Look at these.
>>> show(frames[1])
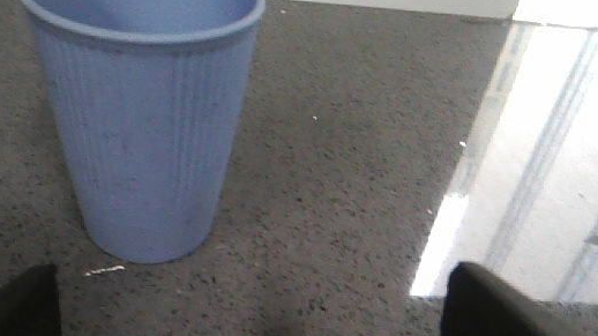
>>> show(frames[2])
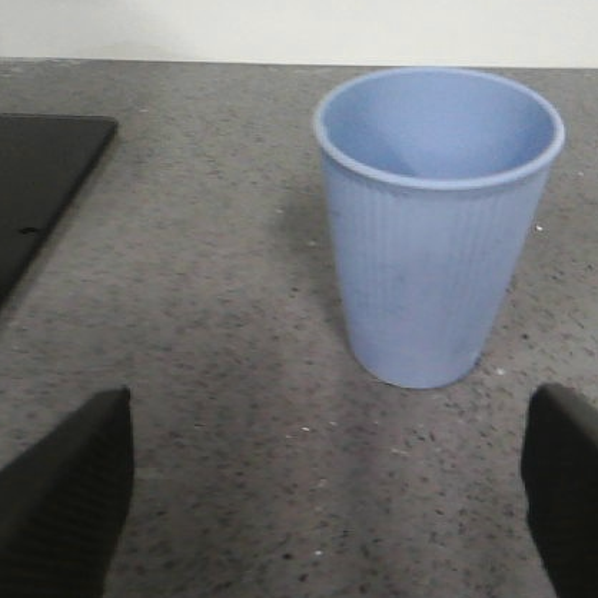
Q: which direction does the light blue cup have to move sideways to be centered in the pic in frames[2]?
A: left
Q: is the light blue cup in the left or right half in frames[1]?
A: left
